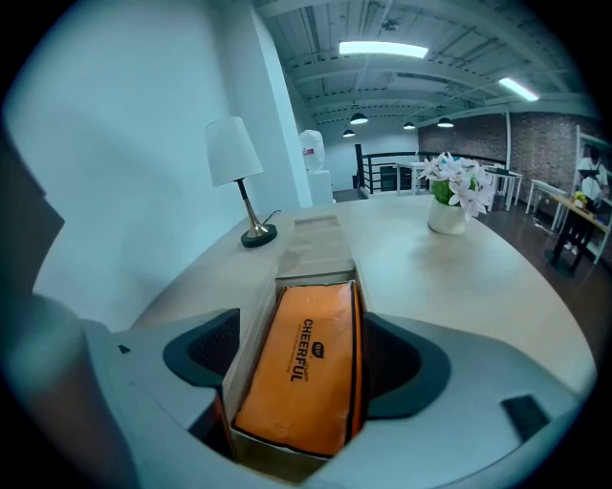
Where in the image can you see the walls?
(124, 143)

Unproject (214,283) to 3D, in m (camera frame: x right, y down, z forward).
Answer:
(-0.227, 0.103, 0.324)

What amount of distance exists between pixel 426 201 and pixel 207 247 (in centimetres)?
94.8

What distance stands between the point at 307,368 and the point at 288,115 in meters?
1.406

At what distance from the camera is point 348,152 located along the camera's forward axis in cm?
438.5

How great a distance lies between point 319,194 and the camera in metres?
1.558

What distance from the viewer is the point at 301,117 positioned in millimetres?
2817

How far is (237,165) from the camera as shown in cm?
33.2

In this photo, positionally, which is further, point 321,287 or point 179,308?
point 179,308

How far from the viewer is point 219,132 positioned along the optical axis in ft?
0.941

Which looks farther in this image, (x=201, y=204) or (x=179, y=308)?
(x=201, y=204)

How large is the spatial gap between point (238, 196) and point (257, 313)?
75.8cm

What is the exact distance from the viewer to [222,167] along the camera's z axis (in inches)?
12.81

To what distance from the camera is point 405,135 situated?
3776mm

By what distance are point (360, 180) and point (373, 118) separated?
2.709 meters

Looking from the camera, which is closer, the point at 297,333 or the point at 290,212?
the point at 297,333

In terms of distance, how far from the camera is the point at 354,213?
52.2cm

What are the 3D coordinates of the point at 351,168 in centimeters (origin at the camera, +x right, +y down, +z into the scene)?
(161.6, -256.4, 456.0)
